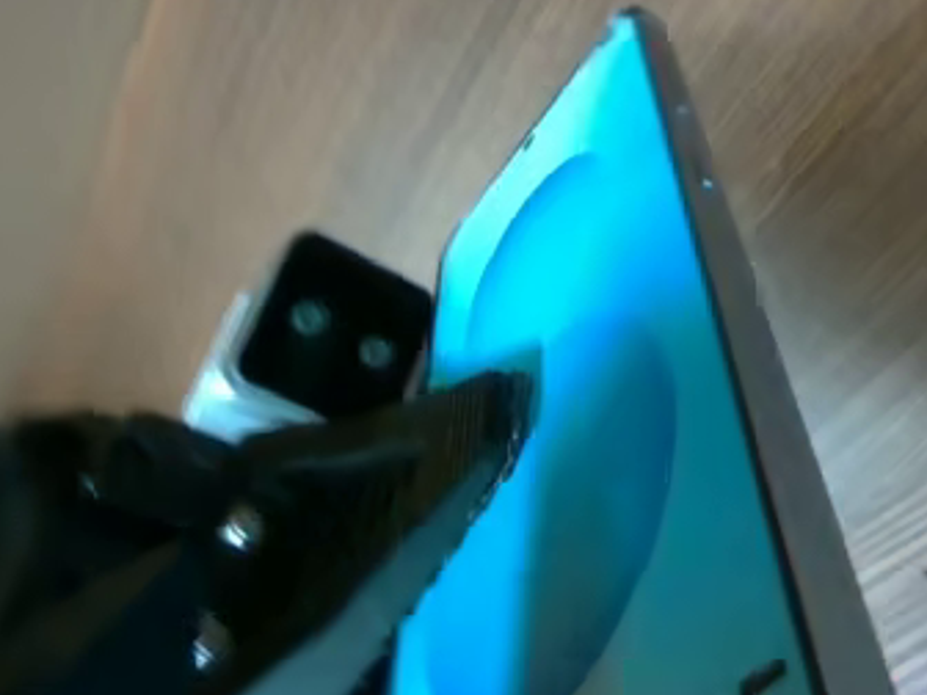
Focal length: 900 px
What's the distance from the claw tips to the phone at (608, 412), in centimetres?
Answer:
2.4 centimetres
